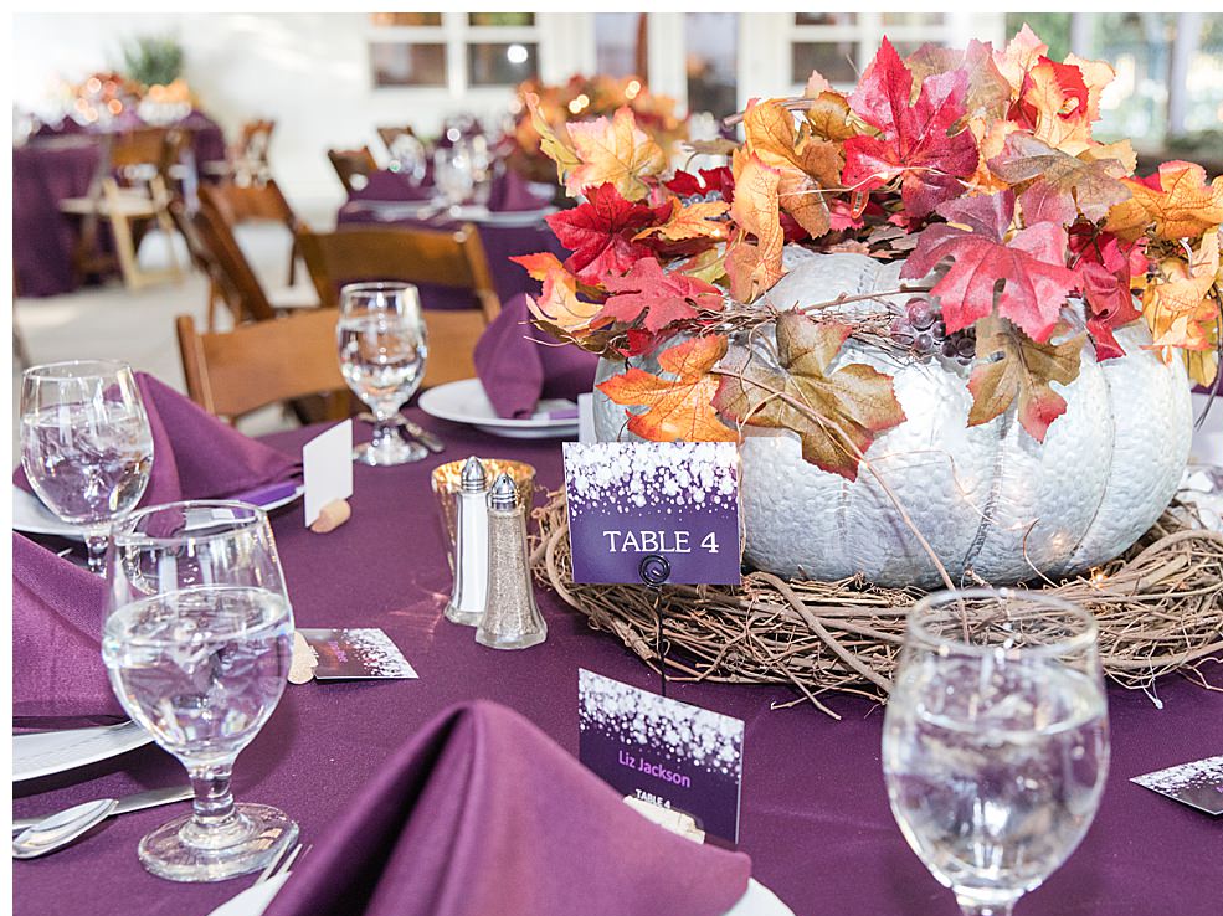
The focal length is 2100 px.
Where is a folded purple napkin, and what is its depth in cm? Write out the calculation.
Location: (487, 873)
Edge pixels: (263, 912), (746, 859)
Size in the image = sqrt((746 - 263)^2 + (912 - 859)^2) = 486 px
Actual size ≈ 20.9 cm
Distance = focal length * actual size / size in the image = 2100 * 20.9 / 486 = 90.3 cm
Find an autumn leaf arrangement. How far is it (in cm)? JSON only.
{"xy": [902, 200], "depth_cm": 124.6}
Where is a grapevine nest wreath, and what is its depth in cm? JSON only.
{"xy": [866, 617], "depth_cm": 116.9}
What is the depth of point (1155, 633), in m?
1.17
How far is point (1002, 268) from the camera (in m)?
1.09
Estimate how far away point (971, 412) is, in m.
1.14
